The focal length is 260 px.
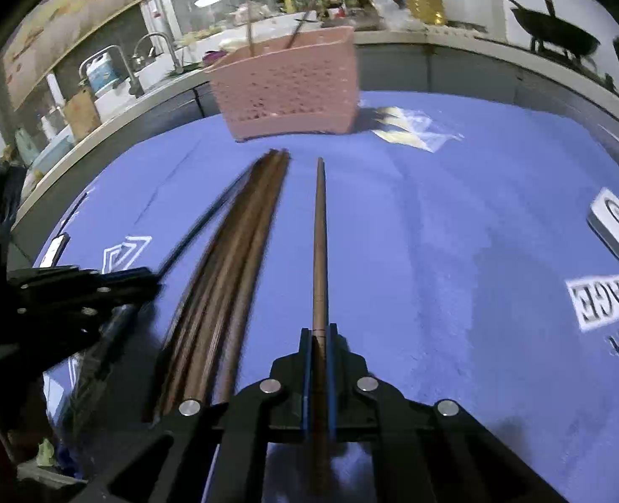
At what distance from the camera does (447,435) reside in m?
0.052

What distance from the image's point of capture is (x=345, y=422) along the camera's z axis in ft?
0.208

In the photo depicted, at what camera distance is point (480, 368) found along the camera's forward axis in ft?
0.312

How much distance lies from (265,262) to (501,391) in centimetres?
15.5

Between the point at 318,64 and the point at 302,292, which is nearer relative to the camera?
the point at 302,292

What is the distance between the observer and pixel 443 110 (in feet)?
0.942

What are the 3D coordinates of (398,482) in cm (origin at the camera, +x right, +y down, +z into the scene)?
(2.0, 5.1, 3.8)

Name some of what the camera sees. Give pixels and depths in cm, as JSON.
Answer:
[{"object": "brown chopstick", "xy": [319, 237], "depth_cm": 16.7}, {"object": "dark chopstick", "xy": [195, 232], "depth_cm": 20.2}]

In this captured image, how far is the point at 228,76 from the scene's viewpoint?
232 mm

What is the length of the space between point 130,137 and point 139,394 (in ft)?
2.619

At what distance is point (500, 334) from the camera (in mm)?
102

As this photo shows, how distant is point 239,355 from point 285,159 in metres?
0.181

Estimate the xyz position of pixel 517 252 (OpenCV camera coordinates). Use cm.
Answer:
(13.5, -0.3, 12.9)

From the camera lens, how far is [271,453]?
9.2 centimetres

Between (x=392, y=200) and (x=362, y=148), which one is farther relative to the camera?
(x=362, y=148)

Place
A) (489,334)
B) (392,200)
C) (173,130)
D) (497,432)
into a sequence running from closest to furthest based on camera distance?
(497,432) → (489,334) → (392,200) → (173,130)

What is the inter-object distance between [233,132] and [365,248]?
0.243m

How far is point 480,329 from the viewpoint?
10.7cm
